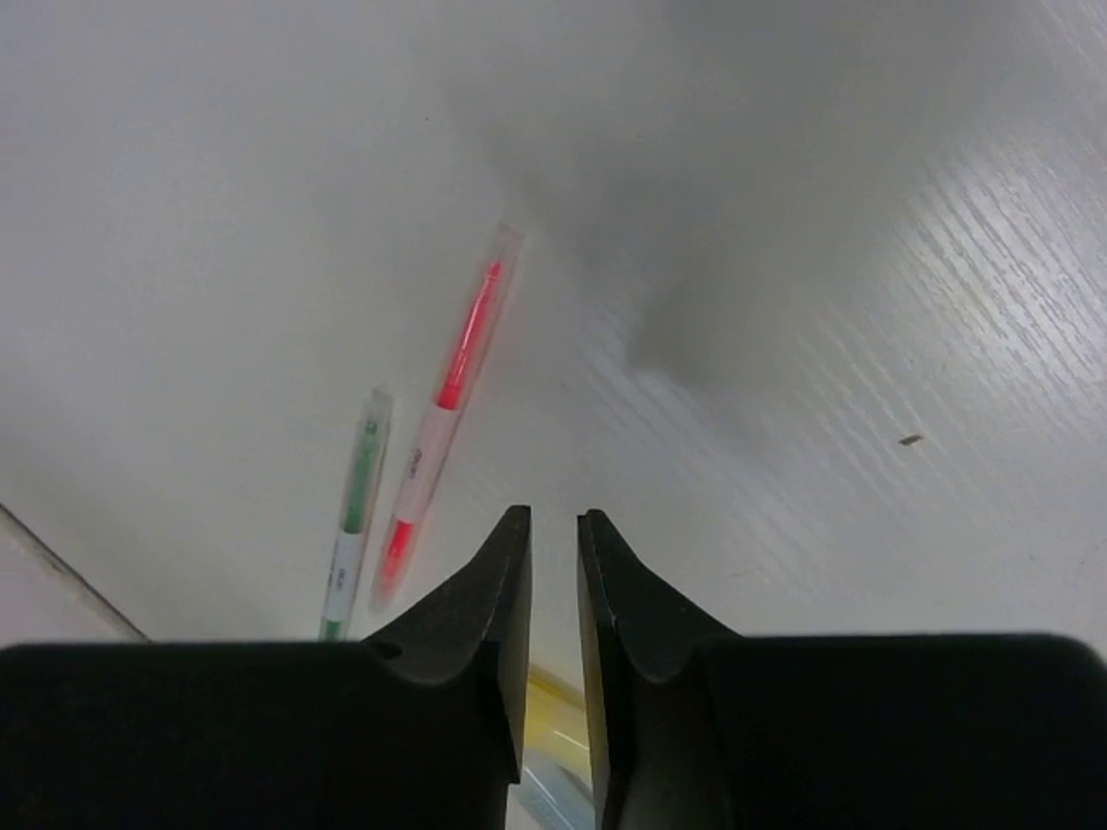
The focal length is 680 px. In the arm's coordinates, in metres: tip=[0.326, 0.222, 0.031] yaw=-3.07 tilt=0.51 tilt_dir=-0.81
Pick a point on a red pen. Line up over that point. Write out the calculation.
Red pen: pixel (447, 434)
Where the gripper would land: (612, 428)
Gap right in the image ≈ -0.050 m
Gap up in the image ≈ -0.008 m
Image right, in the arm's axes = (cos(yaw), sin(yaw)) = (cos(-3.07), sin(-3.07)) = (-0.997, -0.072)
Image up, in the arm's axes = (-sin(yaw), cos(yaw)) = (0.072, -0.997)
Move = gap right · image right + gap up · image up = -0.050 · (-0.997, -0.072) + (-0.008) · (0.072, -0.997) = (0.049, 0.012) m
New position = tip + move = (0.326, 0.222) + (0.049, 0.012) = (0.375, 0.234) m
Length of the move = √(0.049² + 0.012²) = 0.050 m
Lined up before moving (within 0.02 m)? 0.050 ≥ 0.02, so no
